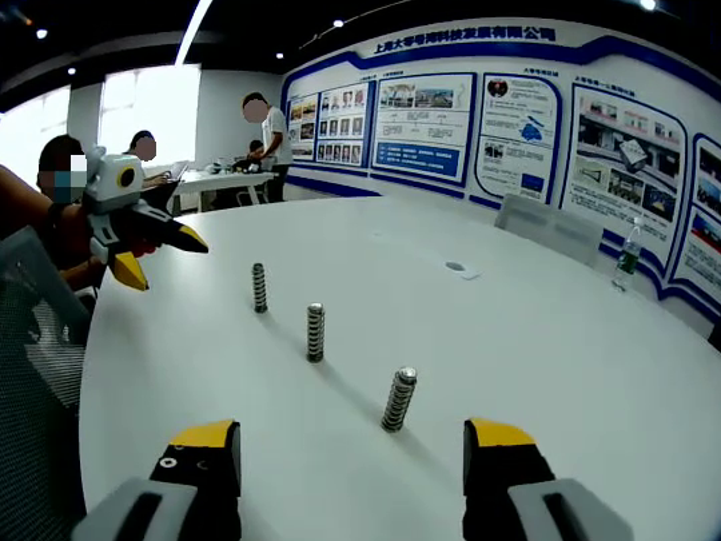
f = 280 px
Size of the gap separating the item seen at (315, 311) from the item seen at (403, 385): 3.4 inches
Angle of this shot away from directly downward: 67 degrees
